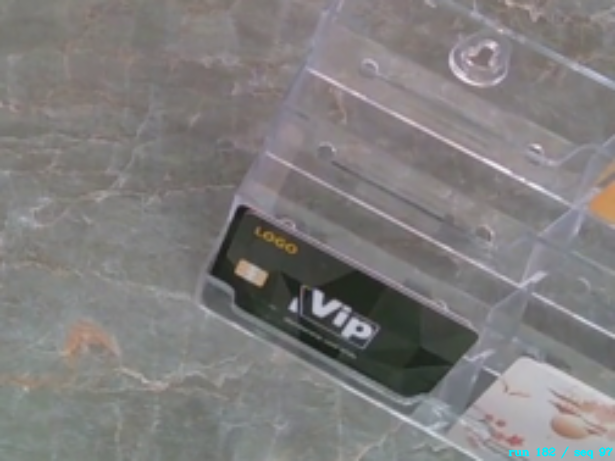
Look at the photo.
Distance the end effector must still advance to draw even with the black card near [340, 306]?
120mm
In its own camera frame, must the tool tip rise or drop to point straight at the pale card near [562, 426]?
down
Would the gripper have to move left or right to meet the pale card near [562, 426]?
right
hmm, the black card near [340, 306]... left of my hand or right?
right
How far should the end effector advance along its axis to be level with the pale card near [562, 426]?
97mm
